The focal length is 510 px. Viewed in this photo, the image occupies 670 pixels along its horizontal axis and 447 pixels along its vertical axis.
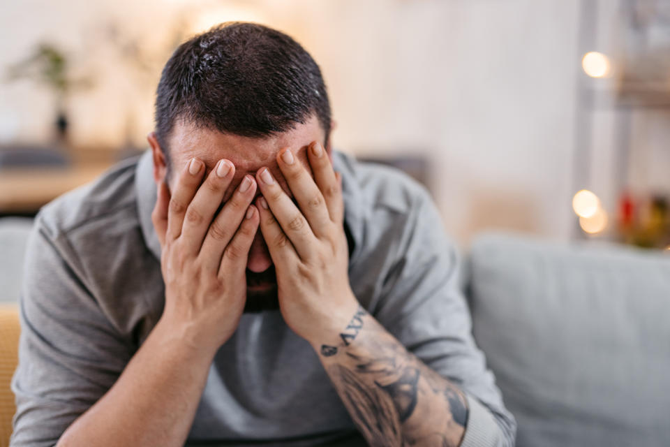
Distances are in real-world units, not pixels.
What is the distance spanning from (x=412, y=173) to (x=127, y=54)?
1.62 metres

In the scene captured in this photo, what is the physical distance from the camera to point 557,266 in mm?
1038

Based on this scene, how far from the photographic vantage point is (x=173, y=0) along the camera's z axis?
9.21 feet

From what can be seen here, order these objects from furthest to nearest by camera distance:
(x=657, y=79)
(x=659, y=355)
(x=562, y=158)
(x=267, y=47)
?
(x=562, y=158) > (x=657, y=79) > (x=659, y=355) > (x=267, y=47)

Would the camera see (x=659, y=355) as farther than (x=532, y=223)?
No

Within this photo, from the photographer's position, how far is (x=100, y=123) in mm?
2770

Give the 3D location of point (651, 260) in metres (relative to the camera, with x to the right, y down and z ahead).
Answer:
(0.62, 0.07, 1.01)

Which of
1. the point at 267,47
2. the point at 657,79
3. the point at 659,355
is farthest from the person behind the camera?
the point at 657,79

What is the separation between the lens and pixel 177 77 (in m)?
0.67

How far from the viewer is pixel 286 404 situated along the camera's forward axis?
813mm

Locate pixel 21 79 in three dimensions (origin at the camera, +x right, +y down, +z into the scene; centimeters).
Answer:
(-154, -71, 253)

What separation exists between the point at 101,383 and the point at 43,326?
0.11 m

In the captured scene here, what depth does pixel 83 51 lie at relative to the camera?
2.63 m

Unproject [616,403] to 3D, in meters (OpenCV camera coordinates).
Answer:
(0.50, 0.32, 0.91)

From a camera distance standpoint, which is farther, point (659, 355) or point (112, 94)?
point (112, 94)

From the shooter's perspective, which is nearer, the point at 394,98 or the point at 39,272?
the point at 39,272

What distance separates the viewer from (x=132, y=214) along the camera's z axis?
0.79 m

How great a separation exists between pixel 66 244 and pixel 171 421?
0.30 metres

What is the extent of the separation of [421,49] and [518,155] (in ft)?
2.43

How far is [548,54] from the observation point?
95.0 inches

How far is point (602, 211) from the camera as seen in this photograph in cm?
215

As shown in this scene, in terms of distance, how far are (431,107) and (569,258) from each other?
177cm

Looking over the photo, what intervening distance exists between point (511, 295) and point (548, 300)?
0.23 ft
